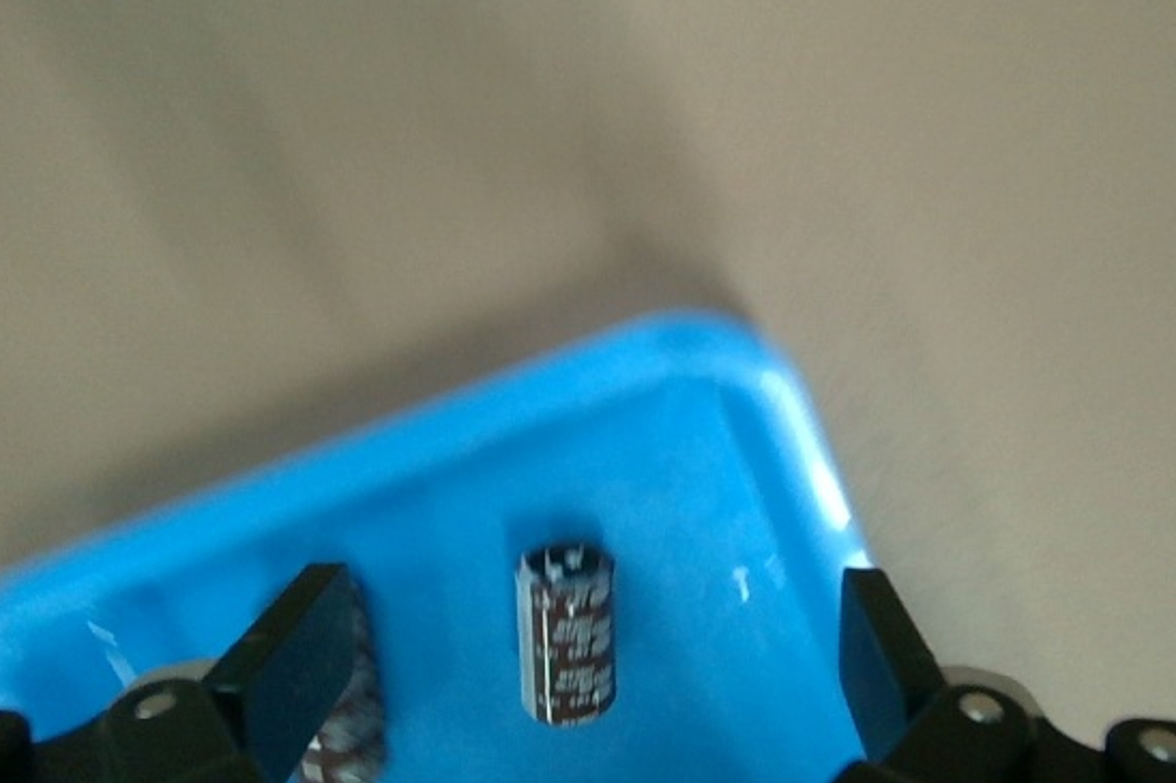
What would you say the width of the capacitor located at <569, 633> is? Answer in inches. Just about 1.1 in.
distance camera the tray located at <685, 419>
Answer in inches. Roughly 10.3 in.
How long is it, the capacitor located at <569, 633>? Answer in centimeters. That's around 5.5 cm.
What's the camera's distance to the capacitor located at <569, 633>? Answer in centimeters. Looks like 24.7 cm.
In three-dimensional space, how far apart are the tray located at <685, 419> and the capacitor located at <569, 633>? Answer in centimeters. It's about 7.3 cm.
